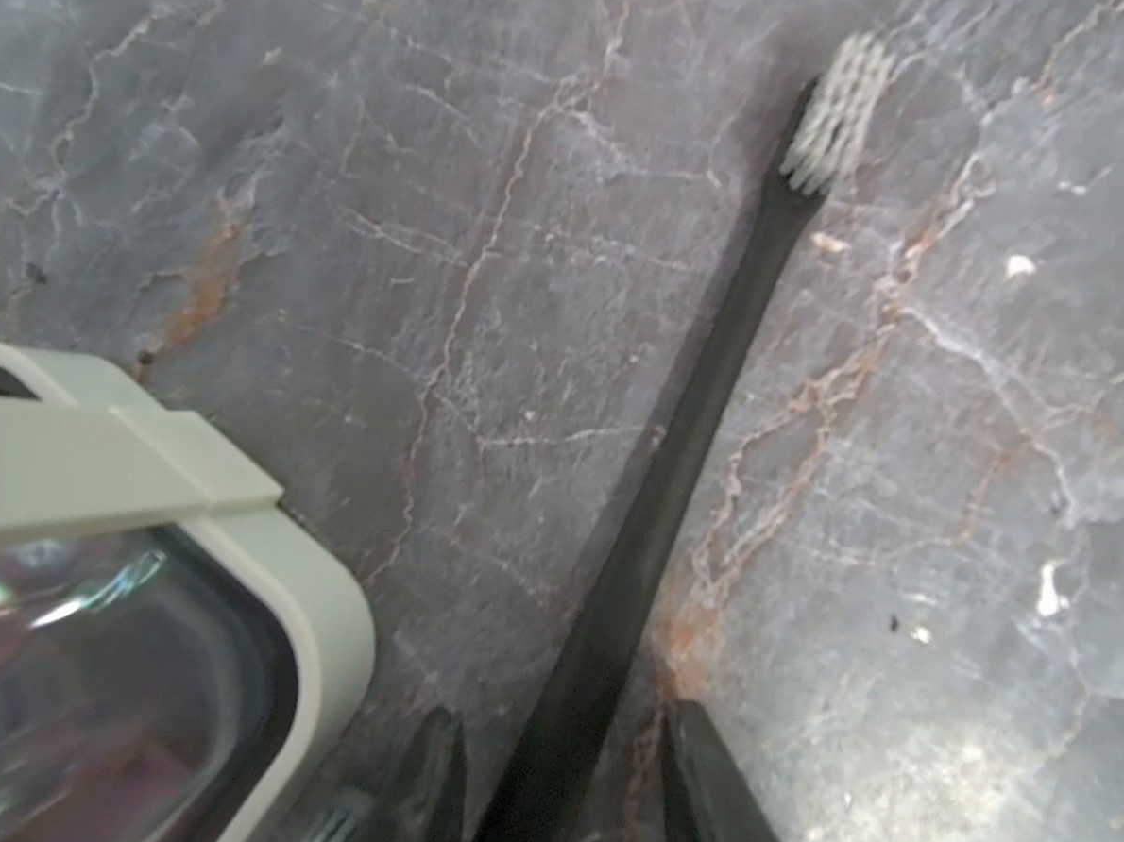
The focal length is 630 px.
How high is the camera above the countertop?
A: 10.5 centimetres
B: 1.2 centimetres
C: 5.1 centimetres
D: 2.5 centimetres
A
